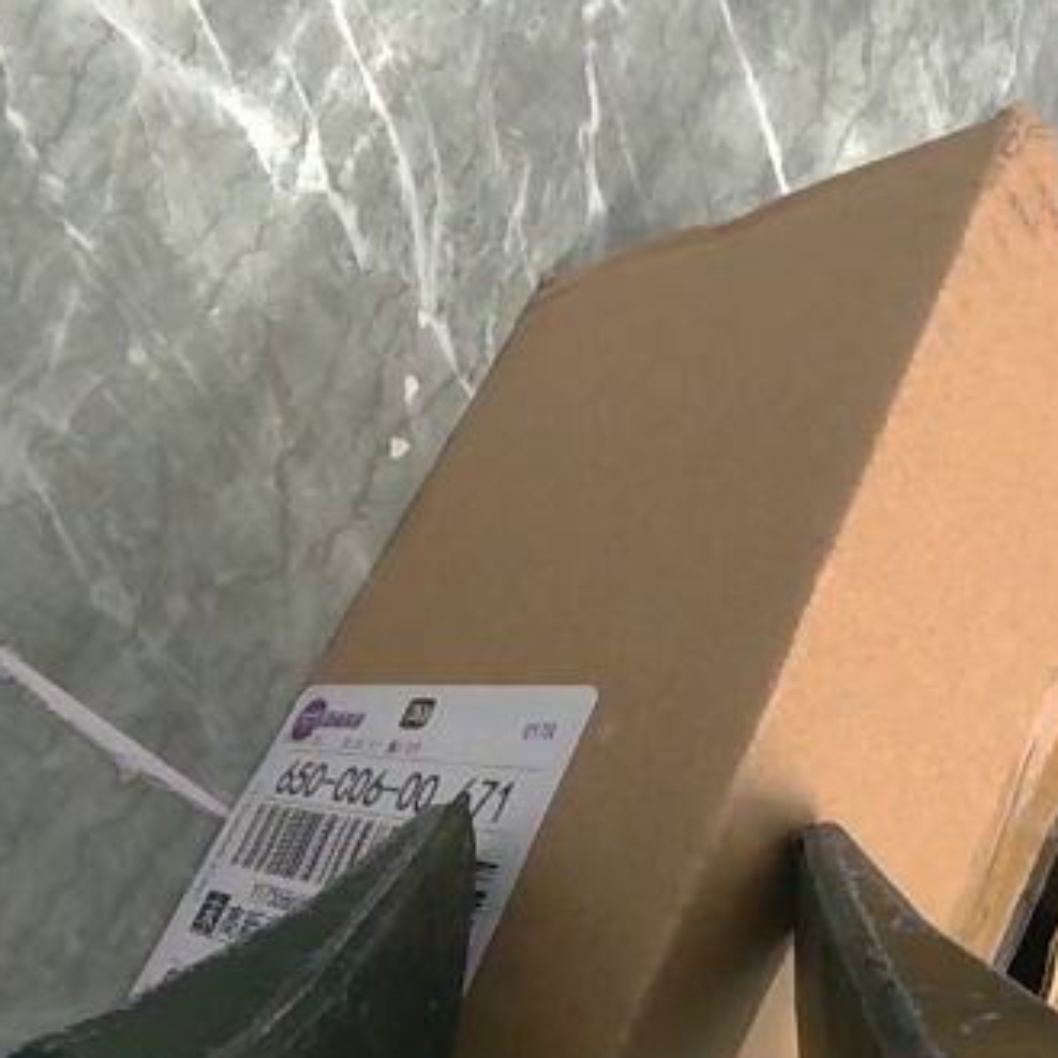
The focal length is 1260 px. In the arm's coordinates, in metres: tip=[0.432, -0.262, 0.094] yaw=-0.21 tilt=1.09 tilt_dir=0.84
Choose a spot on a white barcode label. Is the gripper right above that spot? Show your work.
White barcode label: at (364, 754)
Spot straight below the gripper: (627, 845)
Offset right in the picture ≈ -0.004 m
Offset up in the picture ≈ 0.008 m
Picture right, in the arm's axes = (cos(yaw), sin(yaw)) = (cos(-0.21), sin(-0.21)) = (0.978, -0.208)
Picture up, in the arm's axes = (-sin(yaw), cos(yaw)) = (0.208, 0.978)
Move = offset right × picture right + offset up × picture up = -0.004 × (0.978, -0.208) + 0.008 × (0.208, 0.978) = (-0.002, 0.009) m
Target = tip + move = (0.432, -0.262) + (-0.002, 0.009) = (0.430, -0.253) m
Distance to move = √((-0.002)² + 0.009²) = 0.009 m
Lined up (within 0.02 m)? 0.009 < 0.02, so yes
